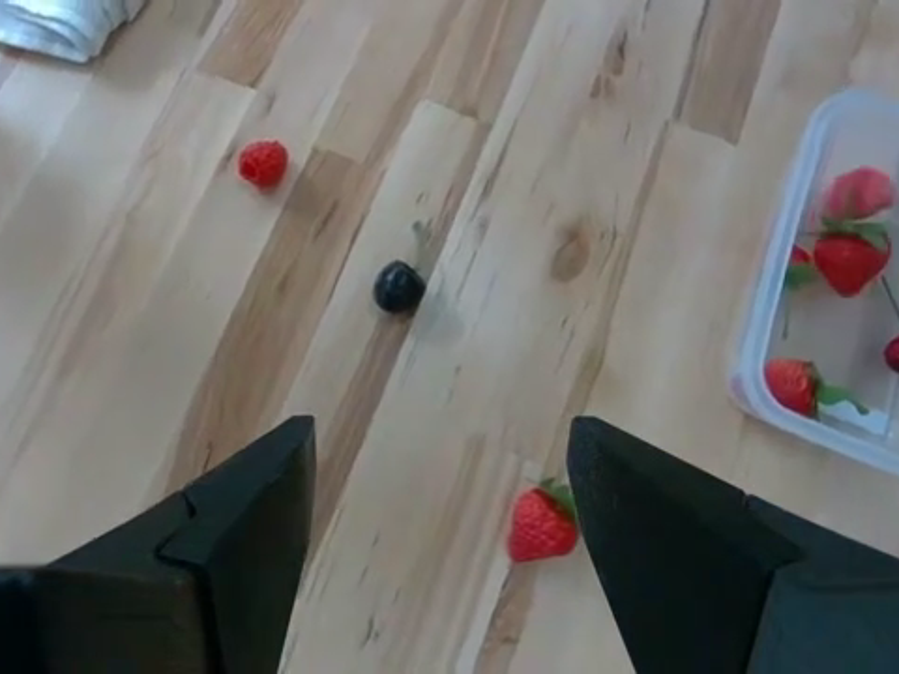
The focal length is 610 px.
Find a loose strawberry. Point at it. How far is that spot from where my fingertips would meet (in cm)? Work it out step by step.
Where the fingertips would meet: at (455, 448), depth ≈ 11.0 cm
Loose strawberry: at (540, 525), depth ≈ 27.0 cm
Forward = object depth - fingertip depth = 27.0 - 11.0 = 16.0 cm
Right of the fingertips ≈ 5.3 cm
Down from the fingertips ≈ 6.2 cm
Total distance = √(forward² + right² + down²) = √(16.0² + 5.3² + 6.2²) = 18.0 cm
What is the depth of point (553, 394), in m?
0.31
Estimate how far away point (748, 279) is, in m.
0.33
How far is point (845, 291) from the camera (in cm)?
31.6
